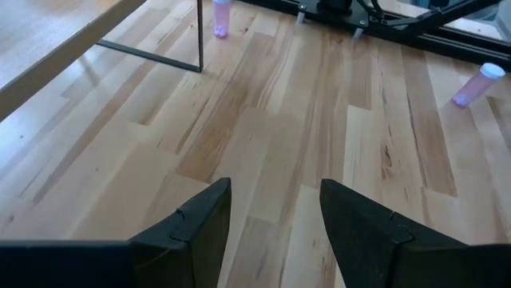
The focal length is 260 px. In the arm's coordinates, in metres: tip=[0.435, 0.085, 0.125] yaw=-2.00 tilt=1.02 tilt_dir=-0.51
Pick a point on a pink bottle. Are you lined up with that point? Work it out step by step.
Pink bottle: at (490, 73)
Where the gripper would land, going straight down: (250, 270)
Gap right in the image: about 0.310 m
Gap up in the image: about 0.233 m
Image right, in the arm's axes = (cos(yaw), sin(yaw)) = (cos(-2.00), sin(-2.00)) = (-0.416, -0.909)
Image up, in the arm's axes = (-sin(yaw), cos(yaw)) = (0.909, -0.416)
Move = gap right * image right + gap up * image up = 0.310 * (-0.416, -0.909) + 0.233 * (0.909, -0.416) = (0.083, -0.379) m
Goal = tip + move = (0.435, 0.085) + (0.083, -0.379) = (0.518, -0.294) m
Length of the move = sqrt(0.083^2 + (-0.379)^2) = 0.388 m
Lined up (within 0.02 m)? 0.388 >= 0.02, so no
